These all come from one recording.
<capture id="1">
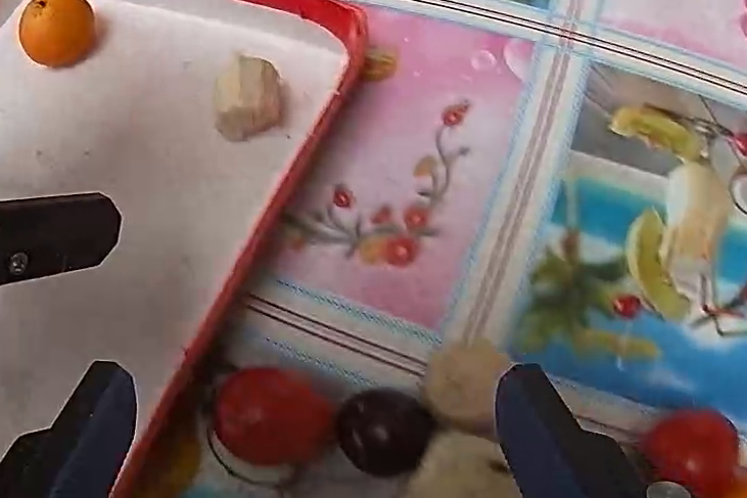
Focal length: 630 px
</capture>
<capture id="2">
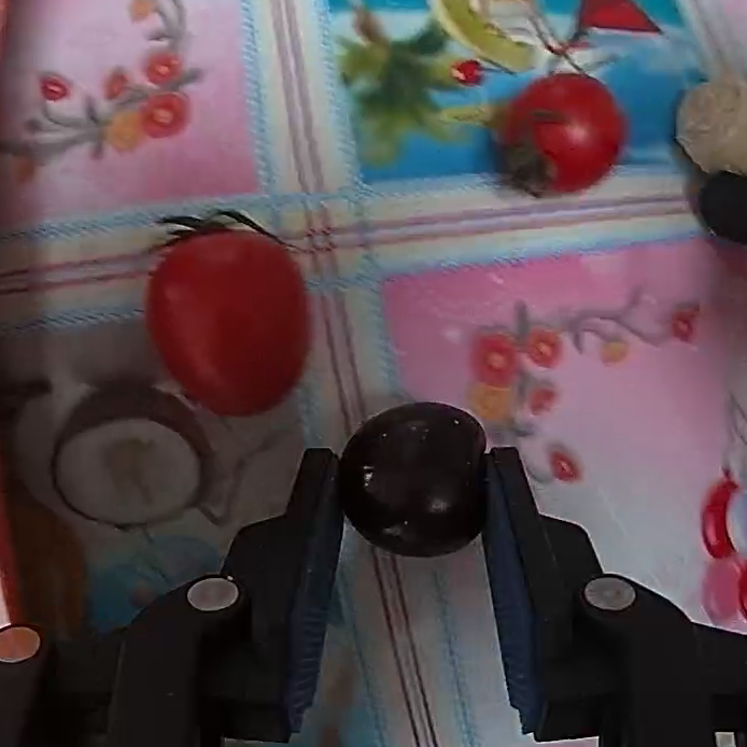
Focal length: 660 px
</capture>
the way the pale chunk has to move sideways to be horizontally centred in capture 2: left.
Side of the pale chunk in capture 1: left.
